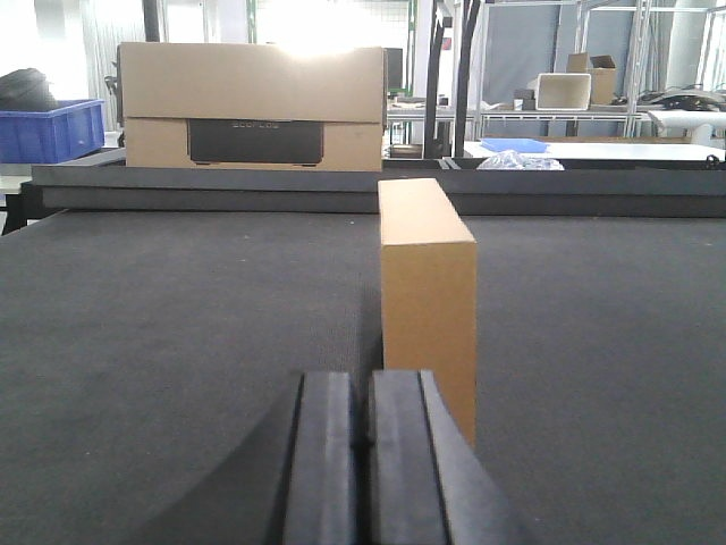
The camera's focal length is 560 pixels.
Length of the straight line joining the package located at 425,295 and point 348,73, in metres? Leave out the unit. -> 0.755
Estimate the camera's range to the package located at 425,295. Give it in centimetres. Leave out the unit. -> 33.8
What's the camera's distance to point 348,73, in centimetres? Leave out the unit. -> 100.8
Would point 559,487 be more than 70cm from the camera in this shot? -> No.
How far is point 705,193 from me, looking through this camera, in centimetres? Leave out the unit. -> 102.7
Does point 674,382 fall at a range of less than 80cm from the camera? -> Yes.
